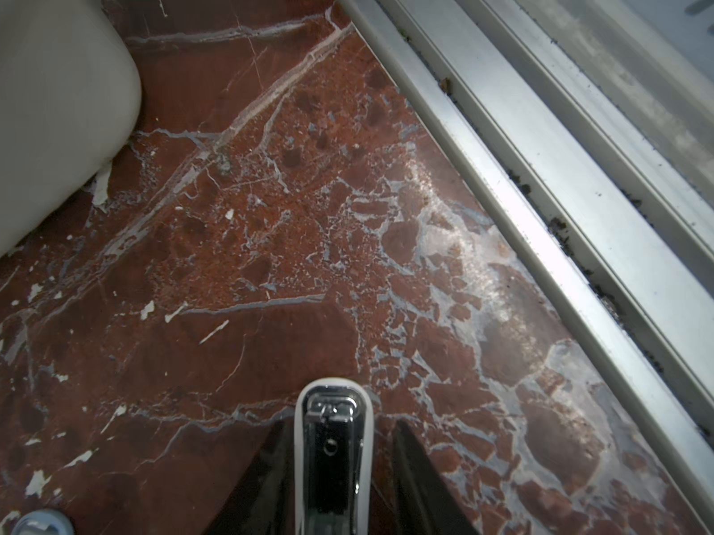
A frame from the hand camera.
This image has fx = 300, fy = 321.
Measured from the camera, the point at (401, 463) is 8.2 cm away.
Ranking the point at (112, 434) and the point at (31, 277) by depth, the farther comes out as the point at (31, 277).
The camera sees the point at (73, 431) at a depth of 12.6 cm.
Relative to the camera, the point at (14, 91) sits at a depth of 10.1 cm.
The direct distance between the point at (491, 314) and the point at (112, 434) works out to 16.4 cm.
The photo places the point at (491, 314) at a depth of 11.6 cm.
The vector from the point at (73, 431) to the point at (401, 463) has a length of 14.5 cm.
